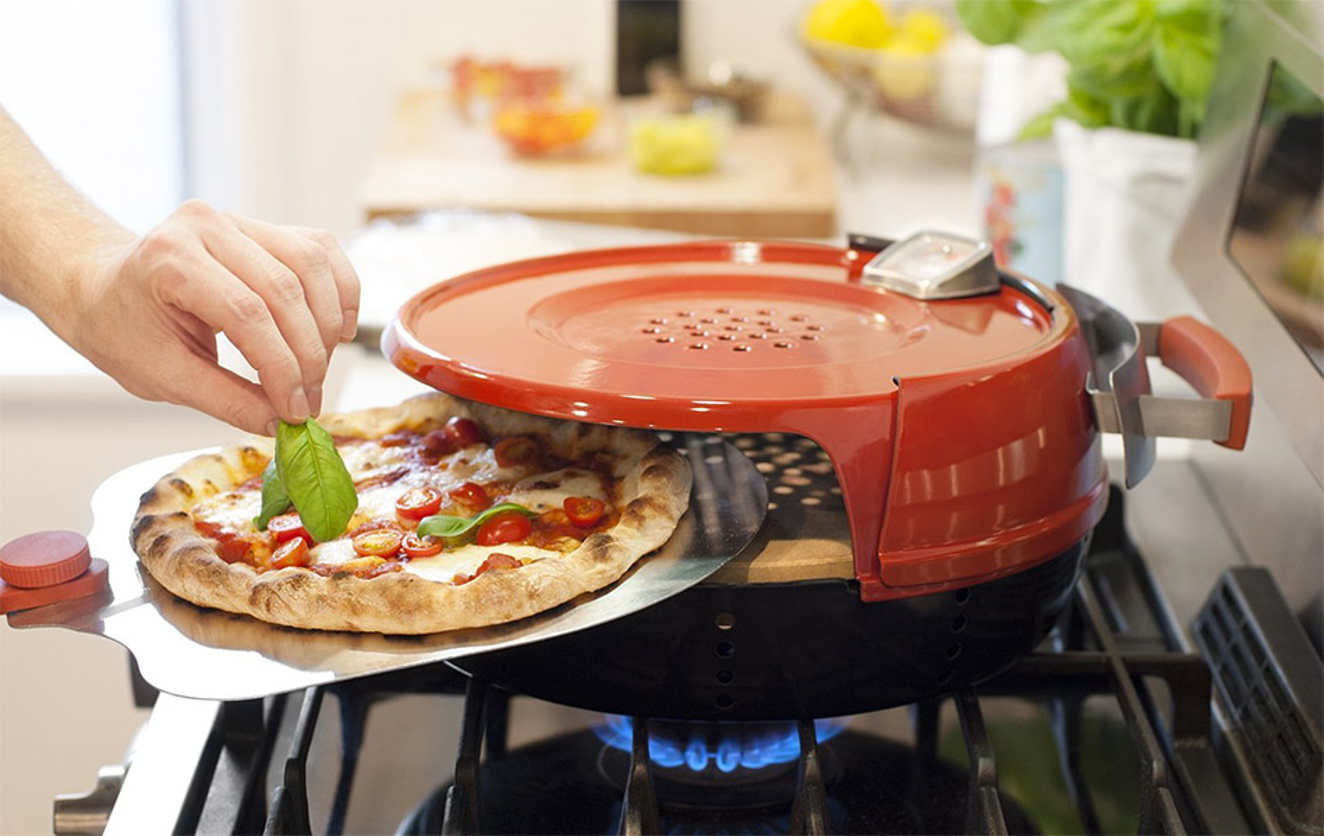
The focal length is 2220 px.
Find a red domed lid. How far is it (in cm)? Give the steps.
Pixel: (696, 336)
Opposite edges: (383, 342), (1047, 330)
Span in the image = √((1047 − 383)² + (342 − 330)²) = 664 px
Physical span ≈ 36.2 cm
Distance = focal length × physical span ÷ span in the image = 2220 × 36.2 ÷ 664 = 121.0 cm
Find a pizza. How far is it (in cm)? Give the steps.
Pixel: (403, 486)
Opposite edges: (135, 549), (687, 491)
Span in the image = √((687 − 135)² + (549 − 491)²) = 555 px
Physical span ≈ 28.8 cm
Distance = focal length × physical span ÷ span in the image = 2220 × 28.8 ÷ 555 = 115.2 cm
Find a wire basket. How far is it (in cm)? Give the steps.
Pixel: (909, 80)
Opposite edges: (804, 49), (979, 94)
Span in the image = √((979 − 804)² + (94 − 49)²) = 181 px
Physical span ≈ 20.5 cm
Distance = focal length × physical span ÷ span in the image = 2220 × 20.5 ÷ 181 = 251.4 cm
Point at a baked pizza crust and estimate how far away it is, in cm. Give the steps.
Pixel: (411, 591)
Opposite edges: (140, 558), (687, 503)
Span in the image = √((687 − 140)² + (558 − 503)²) = 550 px
Physical span ≈ 27.0 cm
Distance = focal length × physical span ÷ span in the image = 2220 × 27.0 ÷ 550 = 109.0 cm
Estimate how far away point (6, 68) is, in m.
3.01
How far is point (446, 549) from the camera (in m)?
1.14
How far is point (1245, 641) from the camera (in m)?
1.25
